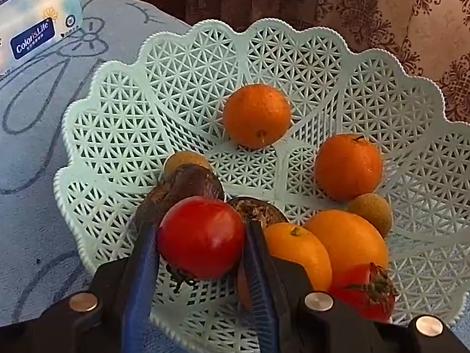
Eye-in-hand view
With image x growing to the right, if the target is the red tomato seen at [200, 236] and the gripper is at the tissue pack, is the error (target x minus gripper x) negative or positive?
positive
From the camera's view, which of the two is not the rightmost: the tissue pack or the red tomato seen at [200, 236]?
the tissue pack
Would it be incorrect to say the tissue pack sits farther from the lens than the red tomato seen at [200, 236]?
no
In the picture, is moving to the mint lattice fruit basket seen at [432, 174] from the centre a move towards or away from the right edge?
towards
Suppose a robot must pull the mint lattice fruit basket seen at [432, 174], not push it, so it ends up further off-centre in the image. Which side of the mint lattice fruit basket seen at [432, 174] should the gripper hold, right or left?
right
